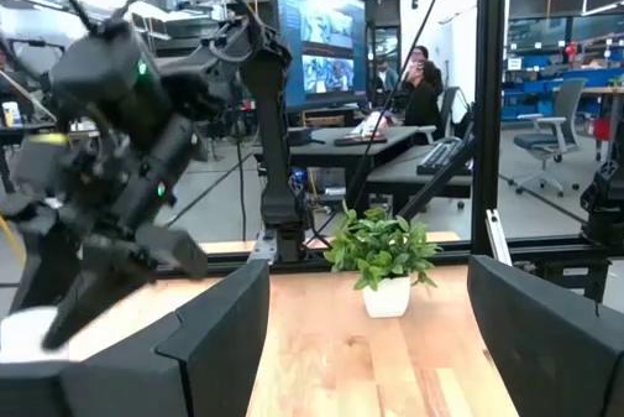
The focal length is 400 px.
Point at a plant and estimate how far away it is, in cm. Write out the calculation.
Pixel: (382, 246)
Opposite edges: (332, 242), (426, 258)
Apparent size = sqrt((426 - 332)**2 + (258 - 242)**2) = 95 px
Real size ~ 13.5 cm
Distance from the camera = focal length * real size / apparent size = 400 * 13.5 / 95 = 56.8 cm
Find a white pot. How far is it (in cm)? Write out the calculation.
Pixel: (384, 301)
Opposite edges: (363, 297), (409, 297)
Apparent size = 409 - 363 = 46 px
Real size ~ 6.7 cm
Distance from the camera = focal length * real size / apparent size = 400 * 6.7 / 46 = 58.3 cm
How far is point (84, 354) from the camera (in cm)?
55.1
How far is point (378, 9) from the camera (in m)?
4.833
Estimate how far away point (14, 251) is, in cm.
332.5
